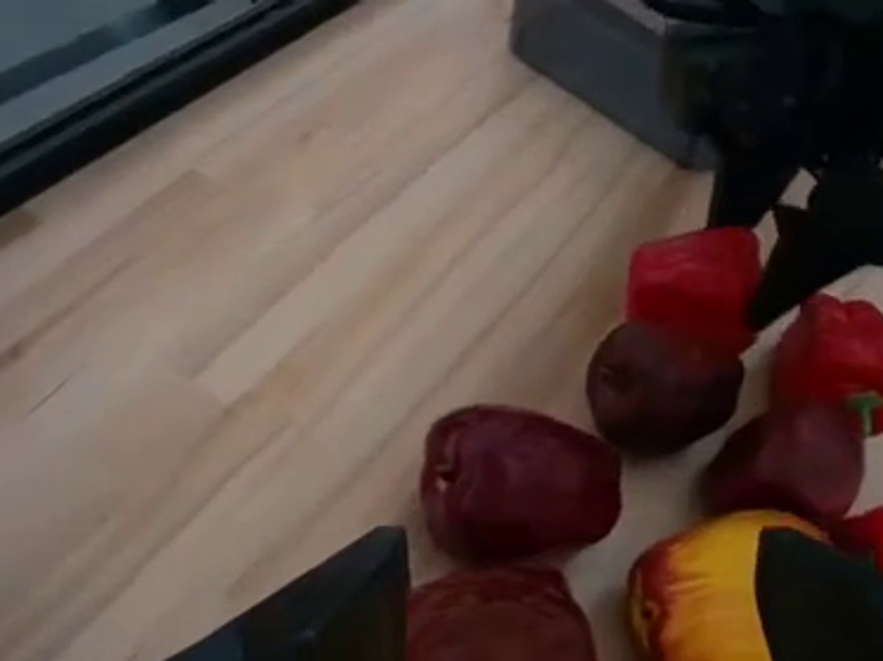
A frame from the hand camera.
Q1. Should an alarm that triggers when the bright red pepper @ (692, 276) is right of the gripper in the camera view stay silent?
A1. No

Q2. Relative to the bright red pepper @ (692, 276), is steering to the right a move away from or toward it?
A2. Toward

